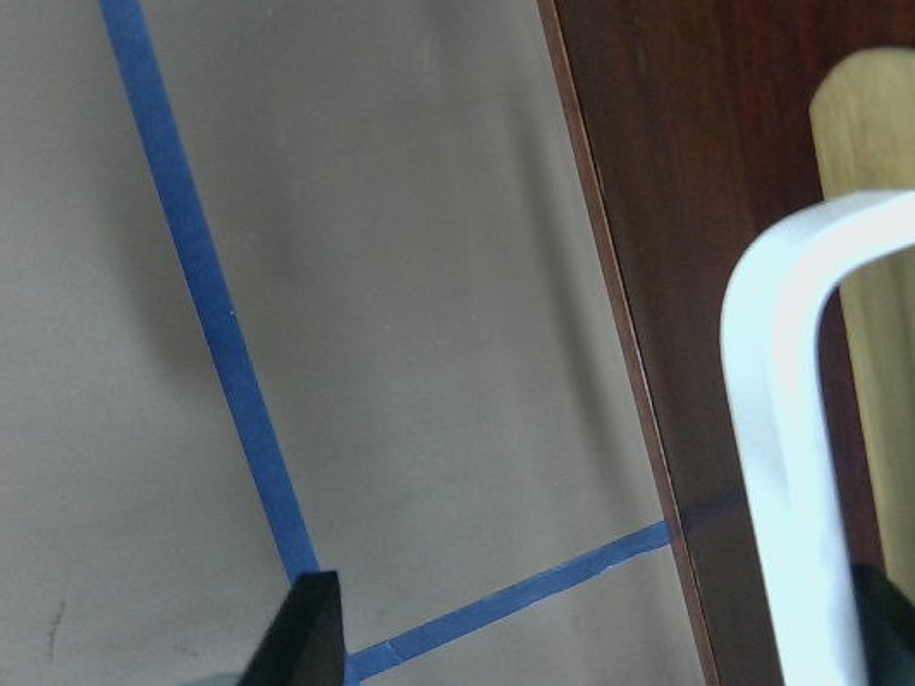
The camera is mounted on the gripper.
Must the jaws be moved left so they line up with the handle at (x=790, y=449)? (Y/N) N
